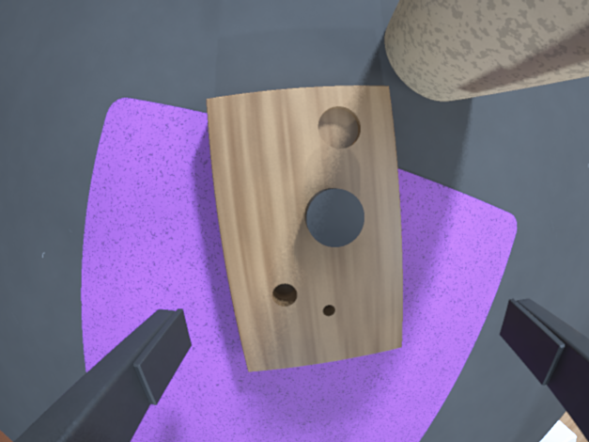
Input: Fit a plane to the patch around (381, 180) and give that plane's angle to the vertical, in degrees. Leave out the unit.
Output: 90
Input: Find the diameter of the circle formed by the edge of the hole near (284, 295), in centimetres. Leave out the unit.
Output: 1.1
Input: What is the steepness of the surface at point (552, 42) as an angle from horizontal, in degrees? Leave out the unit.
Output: 88
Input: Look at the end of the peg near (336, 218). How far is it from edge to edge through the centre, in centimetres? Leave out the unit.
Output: 2.4
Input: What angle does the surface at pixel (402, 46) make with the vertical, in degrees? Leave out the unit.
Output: 6
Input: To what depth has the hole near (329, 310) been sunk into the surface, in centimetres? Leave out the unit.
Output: 1.0
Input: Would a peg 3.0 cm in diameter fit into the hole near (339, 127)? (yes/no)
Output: no
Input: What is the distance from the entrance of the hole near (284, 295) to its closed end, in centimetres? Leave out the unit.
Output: 1.4
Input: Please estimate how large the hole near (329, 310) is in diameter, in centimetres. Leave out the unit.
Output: 0.6
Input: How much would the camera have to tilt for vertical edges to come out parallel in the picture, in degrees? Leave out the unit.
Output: 81
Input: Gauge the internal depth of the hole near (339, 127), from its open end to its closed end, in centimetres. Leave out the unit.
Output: 0.5
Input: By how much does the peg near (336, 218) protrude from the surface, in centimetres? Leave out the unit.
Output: 0.9
